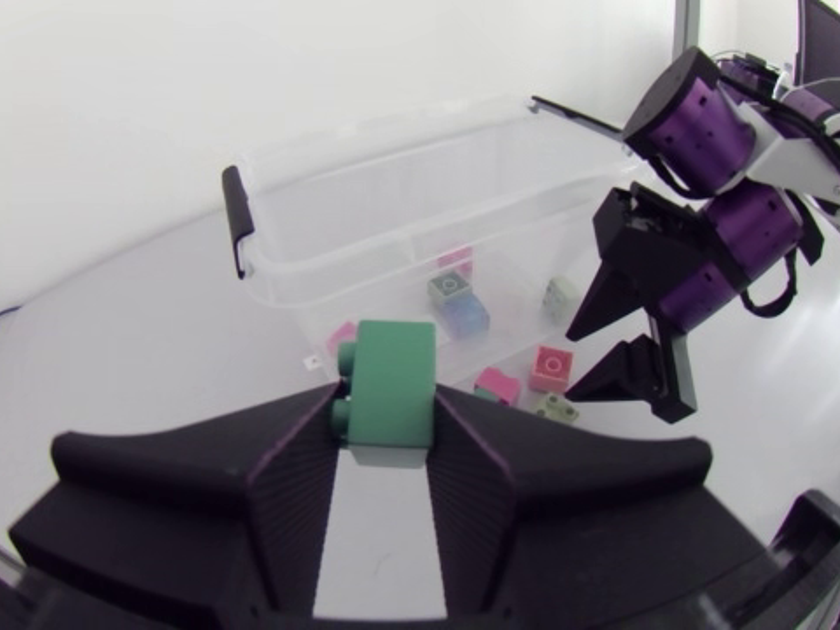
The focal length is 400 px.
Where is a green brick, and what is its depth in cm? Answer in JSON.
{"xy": [394, 368], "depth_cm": 9.3}
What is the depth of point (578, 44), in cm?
74.7
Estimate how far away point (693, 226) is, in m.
0.171
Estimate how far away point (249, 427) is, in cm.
6.0
